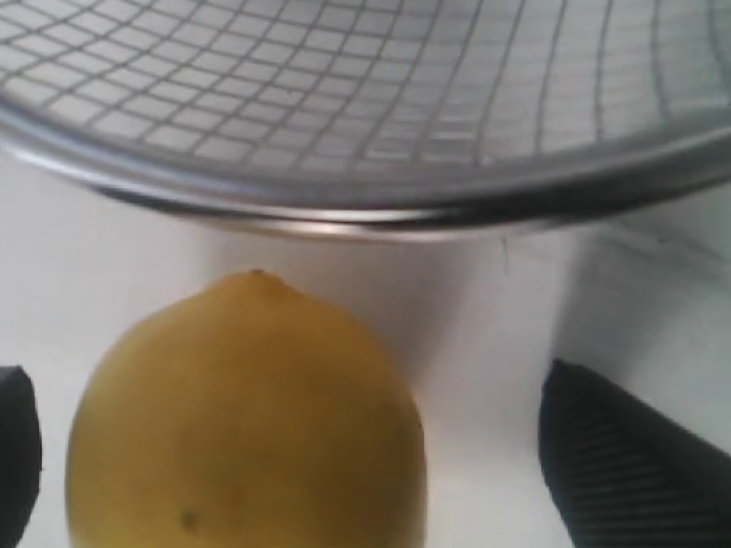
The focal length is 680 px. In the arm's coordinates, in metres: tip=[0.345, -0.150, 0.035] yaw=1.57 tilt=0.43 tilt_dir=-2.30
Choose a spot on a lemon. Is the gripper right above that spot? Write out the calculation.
Lemon: pixel (246, 445)
Spot straight below the gripper: (292, 414)
Error right in the picture ≈ 0.003 m
Error up in the picture ≈ 0.006 m (as if seen from straight overhead; perspective puts the point's pixel below the landing spot)
Picture right, in the arm's axes = (cos(yaw), sin(yaw)) = (cos(1.57), sin(1.57)) = (0.001, 1.000)
Picture up, in the arm's axes = (-sin(yaw), cos(yaw)) = (-1.000, 0.001)
Move = error right × picture right + error up × picture up = 0.003 × (0.001, 1.000) + 0.006 × (-1.000, 0.001) = (-0.006, 0.003) m
New position = tip + move = (0.345, -0.150) + (-0.006, 0.003) = (0.339, -0.147) m
Length of the move = √((-0.006)² + 0.003²) = 0.007 m
Lined up (within 0.02 m)? 0.007 < 0.02, so yes
